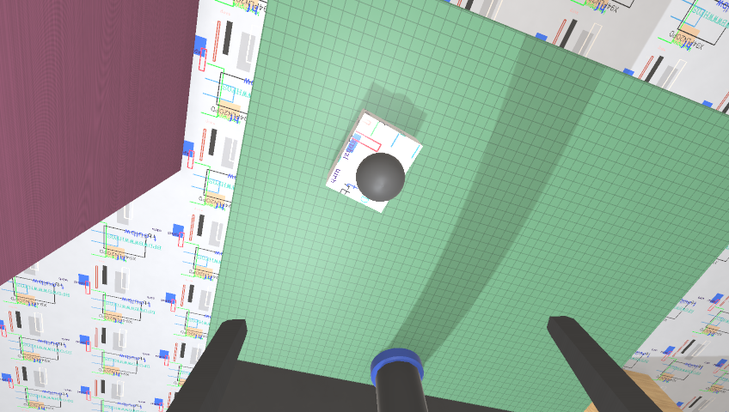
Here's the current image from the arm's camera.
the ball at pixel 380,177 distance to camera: 12.8 inches
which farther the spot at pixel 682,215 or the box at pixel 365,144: the spot at pixel 682,215
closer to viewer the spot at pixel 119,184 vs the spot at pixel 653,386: the spot at pixel 119,184
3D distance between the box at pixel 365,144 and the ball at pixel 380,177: 2.2 inches
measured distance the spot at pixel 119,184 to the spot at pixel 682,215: 43.4 inches
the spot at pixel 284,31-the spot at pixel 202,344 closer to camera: the spot at pixel 284,31
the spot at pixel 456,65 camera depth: 14.8 inches
